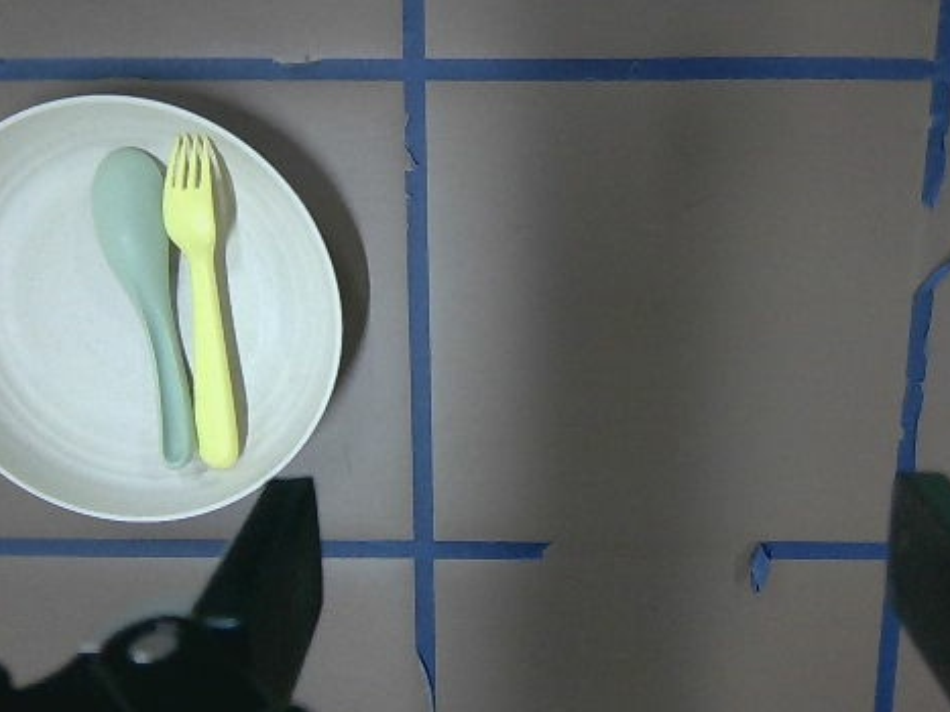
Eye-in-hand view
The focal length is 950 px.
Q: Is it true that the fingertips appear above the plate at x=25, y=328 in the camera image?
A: no
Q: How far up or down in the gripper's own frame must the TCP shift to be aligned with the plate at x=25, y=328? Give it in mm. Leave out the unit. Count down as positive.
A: 51
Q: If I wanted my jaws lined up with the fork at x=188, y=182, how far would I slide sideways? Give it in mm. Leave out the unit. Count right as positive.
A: -171
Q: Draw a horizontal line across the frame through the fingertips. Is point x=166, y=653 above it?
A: no
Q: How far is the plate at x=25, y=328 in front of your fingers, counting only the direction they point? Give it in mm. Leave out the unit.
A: 285
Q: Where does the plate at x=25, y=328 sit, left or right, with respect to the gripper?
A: left
